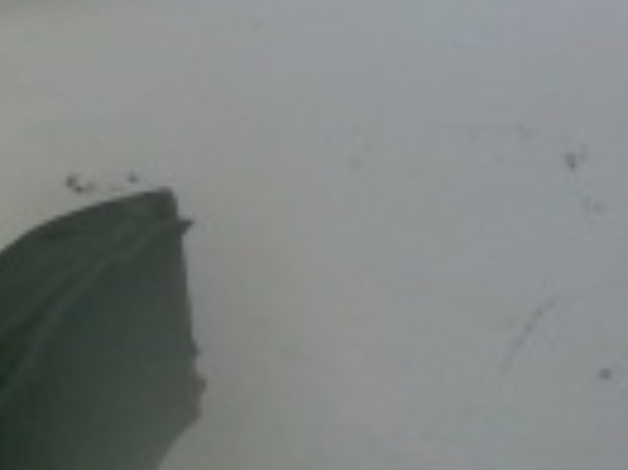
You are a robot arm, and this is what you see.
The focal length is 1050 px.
which is deeper the spot at [596, 275] or the spot at [376, 112]
1. the spot at [596, 275] 2. the spot at [376, 112]

2

Estimate how far from the lens the spot at [337, 2] is.
1. 139.7 cm 2. 39.5 cm 3. 21.0 cm 4. 74.3 cm

2

Could you tell me how far apart the spot at [21, 2] and the spot at [548, 381] really are?
1. 40.7 cm 2. 28.7 cm

2

Camera-wise, the spot at [21, 2] or the spot at [601, 151], which is closer?
1. the spot at [21, 2] 2. the spot at [601, 151]

2

Please give distance of the spot at [601, 151] from the spot at [620, 232].
1. 4.1 cm 2. 1.3 cm 3. 2.3 cm

1

